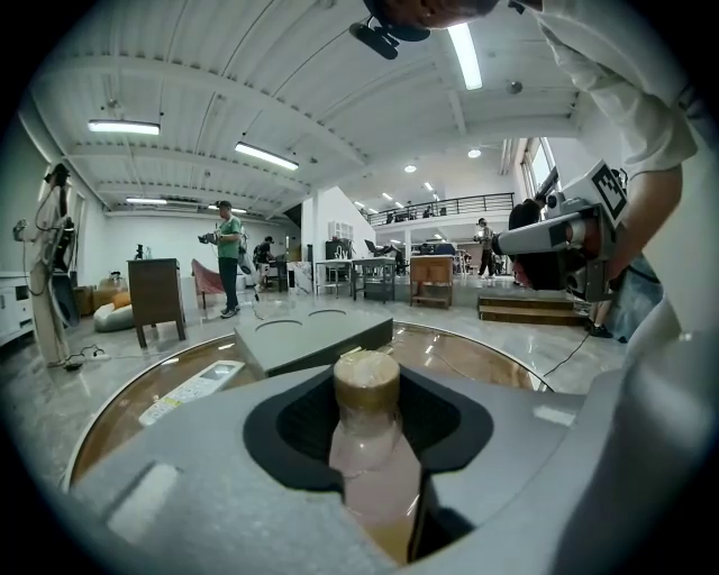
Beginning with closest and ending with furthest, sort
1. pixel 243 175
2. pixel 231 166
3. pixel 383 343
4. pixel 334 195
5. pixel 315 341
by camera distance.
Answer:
pixel 315 341 < pixel 383 343 < pixel 231 166 < pixel 243 175 < pixel 334 195

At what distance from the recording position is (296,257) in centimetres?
476.3

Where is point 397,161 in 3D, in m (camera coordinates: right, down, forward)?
(0.641, -2.325, 2.742)

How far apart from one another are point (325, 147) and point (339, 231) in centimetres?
300.0

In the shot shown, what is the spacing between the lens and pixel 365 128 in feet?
7.213

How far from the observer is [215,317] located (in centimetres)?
188.9

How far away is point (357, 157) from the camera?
2837 mm

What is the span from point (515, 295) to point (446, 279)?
100.2cm

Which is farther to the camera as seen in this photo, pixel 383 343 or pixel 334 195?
pixel 334 195

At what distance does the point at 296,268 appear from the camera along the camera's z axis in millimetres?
3927

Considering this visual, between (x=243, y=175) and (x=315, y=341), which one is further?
(x=243, y=175)

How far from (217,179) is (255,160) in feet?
4.381

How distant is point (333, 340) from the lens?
244 mm

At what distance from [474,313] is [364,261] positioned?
1.935 m

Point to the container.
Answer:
[372, 477]

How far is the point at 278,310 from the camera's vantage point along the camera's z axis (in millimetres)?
2373

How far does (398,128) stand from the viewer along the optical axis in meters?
2.178

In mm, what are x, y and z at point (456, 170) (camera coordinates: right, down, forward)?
(4072, -5002, 6007)
